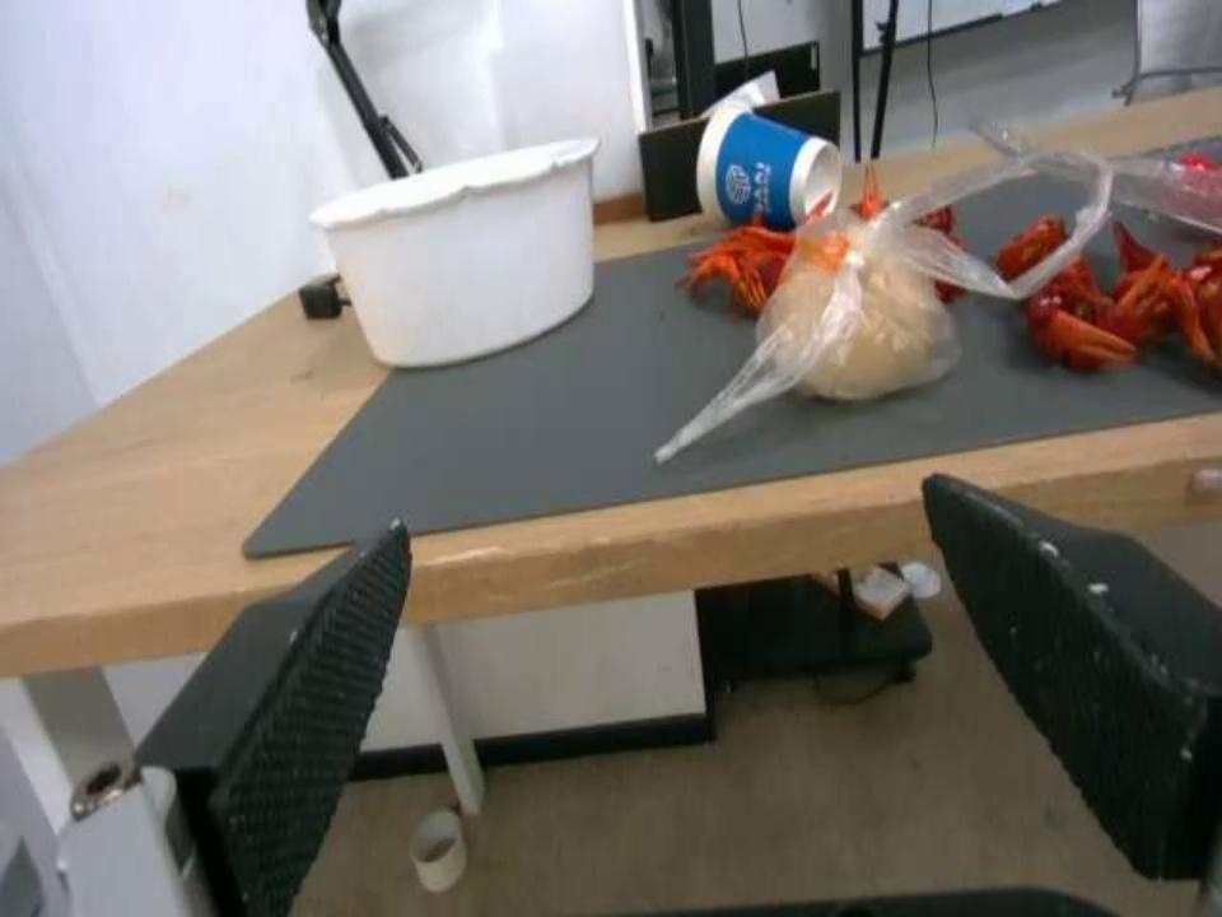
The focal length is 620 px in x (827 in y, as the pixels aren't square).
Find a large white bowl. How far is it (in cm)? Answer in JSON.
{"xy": [465, 259], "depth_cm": 41.3}
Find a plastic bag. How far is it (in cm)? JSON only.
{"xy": [854, 326], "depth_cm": 26.2}
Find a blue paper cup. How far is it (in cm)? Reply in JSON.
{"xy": [761, 170], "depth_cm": 55.6}
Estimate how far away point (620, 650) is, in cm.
109.2
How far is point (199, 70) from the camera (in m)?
0.804
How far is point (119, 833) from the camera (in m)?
0.061
